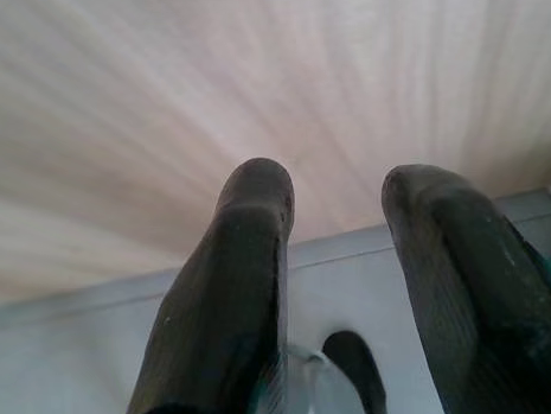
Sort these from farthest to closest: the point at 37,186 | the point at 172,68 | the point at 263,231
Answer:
1. the point at 37,186
2. the point at 172,68
3. the point at 263,231

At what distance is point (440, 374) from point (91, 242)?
1.553ft

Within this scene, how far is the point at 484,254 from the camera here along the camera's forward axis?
62 millimetres

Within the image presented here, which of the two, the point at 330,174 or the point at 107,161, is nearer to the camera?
the point at 107,161

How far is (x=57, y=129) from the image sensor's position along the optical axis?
286 mm

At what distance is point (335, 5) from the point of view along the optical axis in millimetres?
211

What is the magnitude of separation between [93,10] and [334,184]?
0.255 meters

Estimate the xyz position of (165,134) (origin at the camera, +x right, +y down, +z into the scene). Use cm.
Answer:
(-6.9, -4.6, 30.4)

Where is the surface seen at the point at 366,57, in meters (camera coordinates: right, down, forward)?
(0.048, -0.079, 0.249)

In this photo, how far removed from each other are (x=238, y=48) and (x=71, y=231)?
30.2 cm

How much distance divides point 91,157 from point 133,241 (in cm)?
19.7

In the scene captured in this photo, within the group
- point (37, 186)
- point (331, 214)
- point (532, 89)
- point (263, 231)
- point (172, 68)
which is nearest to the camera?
point (263, 231)

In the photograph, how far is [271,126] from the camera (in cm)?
30.7

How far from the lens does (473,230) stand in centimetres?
6.6

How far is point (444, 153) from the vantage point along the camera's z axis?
38.2 centimetres

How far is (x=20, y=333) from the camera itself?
836 mm

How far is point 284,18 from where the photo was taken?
0.216m

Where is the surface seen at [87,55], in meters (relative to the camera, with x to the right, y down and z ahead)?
(-0.088, -0.072, 0.227)

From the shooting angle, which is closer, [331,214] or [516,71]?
[516,71]

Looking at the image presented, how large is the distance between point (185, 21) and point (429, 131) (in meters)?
0.199

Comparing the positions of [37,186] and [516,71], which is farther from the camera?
[37,186]

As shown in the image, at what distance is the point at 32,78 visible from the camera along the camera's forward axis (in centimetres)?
24.0

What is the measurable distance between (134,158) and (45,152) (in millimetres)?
54
